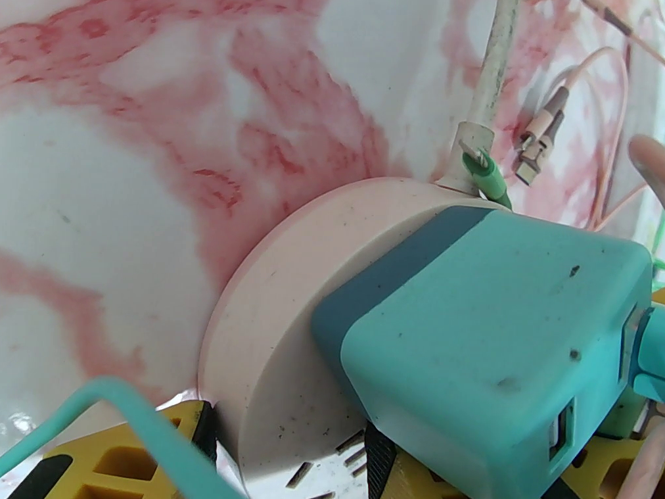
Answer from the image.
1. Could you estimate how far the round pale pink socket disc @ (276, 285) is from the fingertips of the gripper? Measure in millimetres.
29 millimetres
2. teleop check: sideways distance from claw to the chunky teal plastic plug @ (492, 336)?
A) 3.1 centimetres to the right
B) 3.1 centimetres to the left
A)
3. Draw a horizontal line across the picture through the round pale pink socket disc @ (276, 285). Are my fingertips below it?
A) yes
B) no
A)
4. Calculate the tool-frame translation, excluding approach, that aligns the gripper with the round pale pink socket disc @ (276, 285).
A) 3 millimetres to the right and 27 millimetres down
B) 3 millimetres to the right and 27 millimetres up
B)
